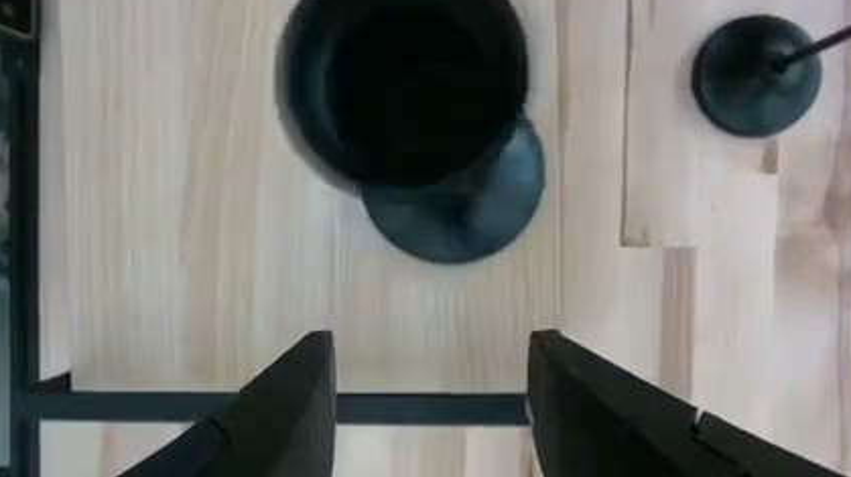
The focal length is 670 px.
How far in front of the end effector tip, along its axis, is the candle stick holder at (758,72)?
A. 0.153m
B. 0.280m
B.
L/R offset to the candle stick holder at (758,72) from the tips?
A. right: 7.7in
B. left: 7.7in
A.
